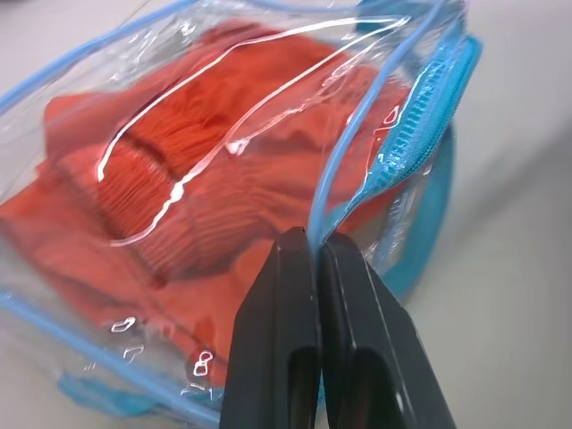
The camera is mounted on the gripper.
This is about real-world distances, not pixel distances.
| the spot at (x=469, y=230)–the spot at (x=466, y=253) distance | 1.3 centimeters |
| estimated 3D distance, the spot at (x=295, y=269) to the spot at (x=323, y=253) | 1.0 centimeters |
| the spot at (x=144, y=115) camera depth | 17.8 centimeters |
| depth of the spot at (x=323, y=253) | 7.8 centimeters |
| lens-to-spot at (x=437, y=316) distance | 14.2 centimeters |
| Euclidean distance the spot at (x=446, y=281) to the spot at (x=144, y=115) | 16.3 centimeters |
